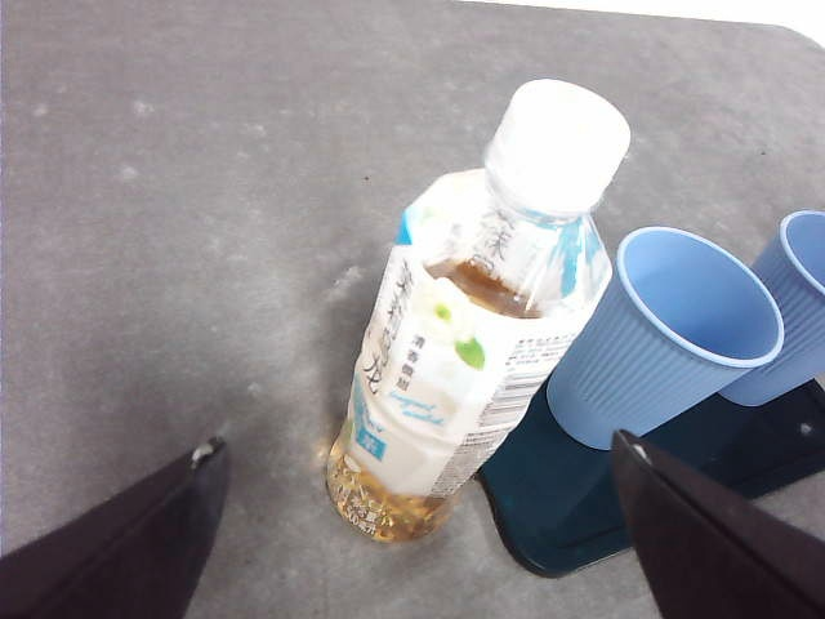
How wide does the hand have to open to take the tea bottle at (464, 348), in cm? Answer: 5.7 cm
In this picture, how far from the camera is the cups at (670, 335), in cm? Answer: 24.7 cm
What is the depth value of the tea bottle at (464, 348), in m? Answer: 0.162 m
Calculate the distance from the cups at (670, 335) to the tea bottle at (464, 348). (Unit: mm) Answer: 126 mm
